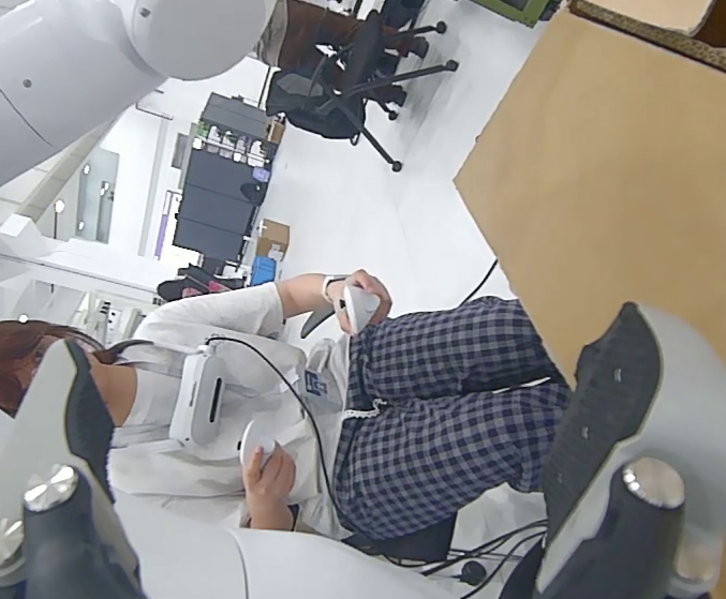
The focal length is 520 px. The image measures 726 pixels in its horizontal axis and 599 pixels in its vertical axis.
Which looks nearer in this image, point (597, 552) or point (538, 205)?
point (597, 552)

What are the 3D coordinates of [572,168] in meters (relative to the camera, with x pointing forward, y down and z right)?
(0.246, -0.063, 0.099)

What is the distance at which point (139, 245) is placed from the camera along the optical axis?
18.161 ft

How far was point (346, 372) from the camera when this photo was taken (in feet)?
3.111

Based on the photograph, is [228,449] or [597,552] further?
[228,449]

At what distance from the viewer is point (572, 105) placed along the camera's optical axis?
258 mm

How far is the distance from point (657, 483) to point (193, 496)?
92.3cm

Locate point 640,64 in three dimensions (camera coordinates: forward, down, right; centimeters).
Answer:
(22.3, -10.3, 12.1)

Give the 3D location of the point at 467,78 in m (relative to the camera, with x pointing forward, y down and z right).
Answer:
(2.107, -0.904, 0.415)

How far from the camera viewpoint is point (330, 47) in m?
2.490

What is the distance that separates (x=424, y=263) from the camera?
2.085m

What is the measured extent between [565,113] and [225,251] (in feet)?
16.073

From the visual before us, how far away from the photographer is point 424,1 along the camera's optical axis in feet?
8.187

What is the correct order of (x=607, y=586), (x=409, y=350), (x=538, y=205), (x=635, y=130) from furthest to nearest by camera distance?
(x=409, y=350), (x=538, y=205), (x=635, y=130), (x=607, y=586)

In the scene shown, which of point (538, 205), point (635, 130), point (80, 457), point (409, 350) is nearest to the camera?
point (80, 457)

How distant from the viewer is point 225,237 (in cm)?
488.7

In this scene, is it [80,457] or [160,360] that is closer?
[80,457]

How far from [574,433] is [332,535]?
3.042 feet

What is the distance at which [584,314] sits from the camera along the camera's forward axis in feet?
0.701

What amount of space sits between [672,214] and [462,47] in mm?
2275

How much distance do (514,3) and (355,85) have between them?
924 mm

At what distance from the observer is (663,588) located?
64 millimetres

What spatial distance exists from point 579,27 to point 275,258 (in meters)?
4.312
